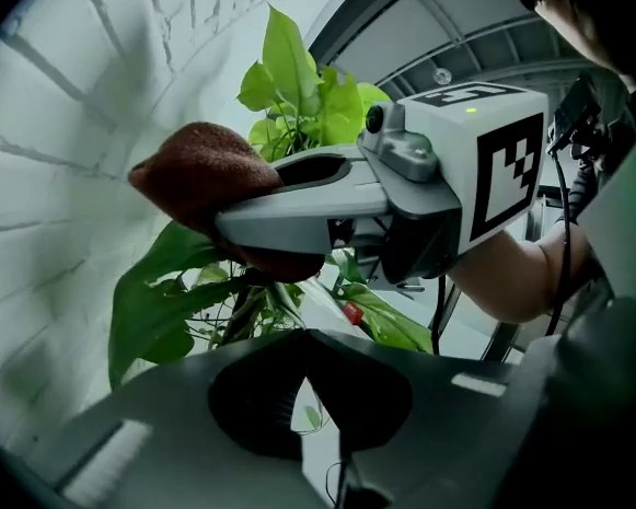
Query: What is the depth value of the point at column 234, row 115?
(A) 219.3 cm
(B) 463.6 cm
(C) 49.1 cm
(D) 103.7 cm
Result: C
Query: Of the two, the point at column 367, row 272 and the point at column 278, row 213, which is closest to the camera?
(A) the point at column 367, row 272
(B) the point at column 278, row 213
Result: B
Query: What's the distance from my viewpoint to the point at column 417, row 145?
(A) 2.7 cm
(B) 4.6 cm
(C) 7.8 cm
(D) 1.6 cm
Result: C
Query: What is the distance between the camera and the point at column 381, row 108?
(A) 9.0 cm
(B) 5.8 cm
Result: A
